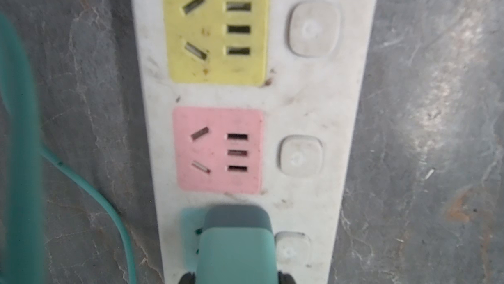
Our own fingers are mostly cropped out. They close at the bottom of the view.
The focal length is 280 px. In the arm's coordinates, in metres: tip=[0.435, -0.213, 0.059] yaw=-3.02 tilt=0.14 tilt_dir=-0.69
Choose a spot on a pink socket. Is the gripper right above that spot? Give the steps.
Pink socket: at (217, 151)
Where the gripper would land: (248, 189)
Gap right in the image ≈ -0.010 m
Gap up in the image ≈ 0.035 m
Image right, in the arm's axes = (cos(yaw), sin(yaw)) = (cos(-3.02), sin(-3.02)) = (-0.993, -0.121)
Image up, in the arm's axes = (-sin(yaw), cos(yaw)) = (0.121, -0.993)
Move = gap right × image right + gap up × image up = -0.010 × (-0.993, -0.121) + 0.035 × (0.121, -0.993) = (0.014, -0.034) m
Target = tip + move = (0.435, -0.213) + (0.014, -0.034) = (0.449, -0.247) m
Length of the move = √(0.014² + (-0.034)²) = 0.037 m
Lined up (within 0.02 m)? 0.037 ≥ 0.02, so no
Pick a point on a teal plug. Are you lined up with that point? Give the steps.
Teal plug: at (237, 253)
Where the gripper would land: (248, 189)
Gap right in the image ≈ 0.000 m
Gap up in the image ≈ 0.013 m, ignoring height (the point only appears below the landing spot because of the viewpoint)
Image right, in the arm's axes = (cos(yaw), sin(yaw)) = (cos(-3.02), sin(-3.02)) = (-0.993, -0.121)
Image up, in the arm's axes = (-sin(yaw), cos(yaw)) = (0.121, -0.993)
Move = gap right × image right + gap up × image up = 0.000 × (-0.993, -0.121) + 0.013 × (0.121, -0.993) = (0.002, -0.013) m
Target = tip + move = (0.435, -0.213) + (0.002, -0.013) = (0.437, -0.226) m
Length of the move = √(0.002² + (-0.013)²) = 0.013 m
Lined up (within 0.02 m)? 0.013 < 0.02, so yes
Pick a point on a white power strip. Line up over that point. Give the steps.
White power strip: at (315, 91)
Where the gripper would land: (248, 189)
Gap right in the image ≈ 0.024 m
Gap up in the image ≈ 0.058 m
Image right, in the arm's axes = (cos(yaw), sin(yaw)) = (cos(-3.02), sin(-3.02)) = (-0.993, -0.121)
Image up, in the arm's axes = (-sin(yaw), cos(yaw)) = (0.121, -0.993)
Move = gap right × image right + gap up × image up = 0.024 × (-0.993, -0.121) + 0.058 × (0.121, -0.993) = (-0.017, -0.060) m
Target = tip + move = (0.435, -0.213) + (-0.017, -0.060) = (0.418, -0.273) m
Length of the move = √((-0.017)² + (-0.060)²) = 0.062 m
Lined up before the move (within 0.02 m)? 0.062 ≥ 0.02, so no
